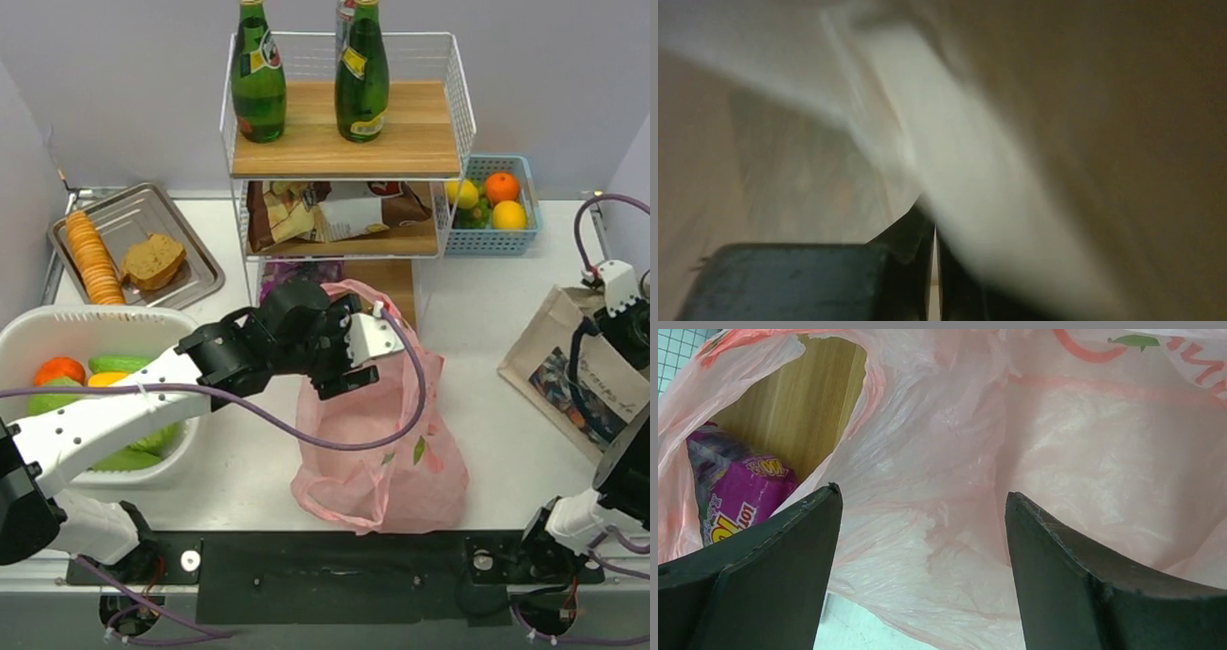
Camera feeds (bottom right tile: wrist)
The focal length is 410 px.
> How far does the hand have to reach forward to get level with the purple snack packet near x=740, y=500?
94 millimetres.
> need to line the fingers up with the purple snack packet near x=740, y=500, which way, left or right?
Left.
